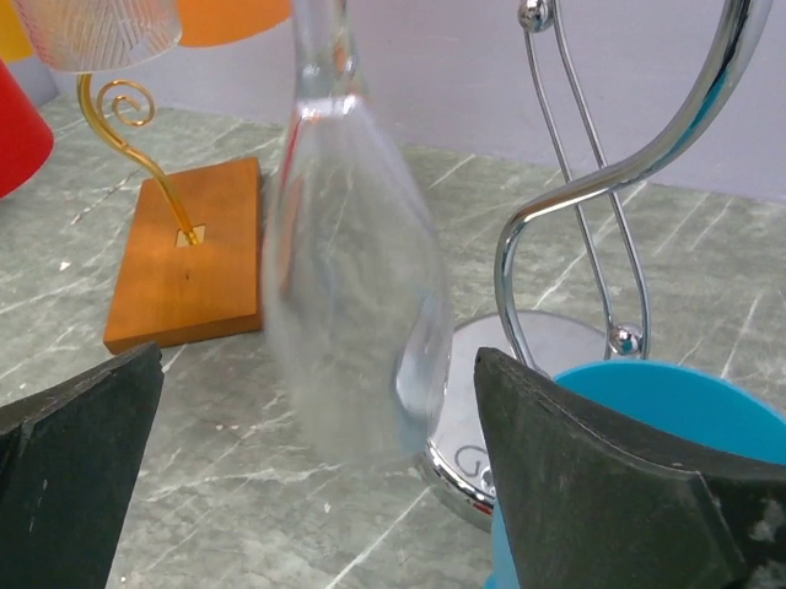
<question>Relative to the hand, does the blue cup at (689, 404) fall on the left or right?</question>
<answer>Should be right.</answer>
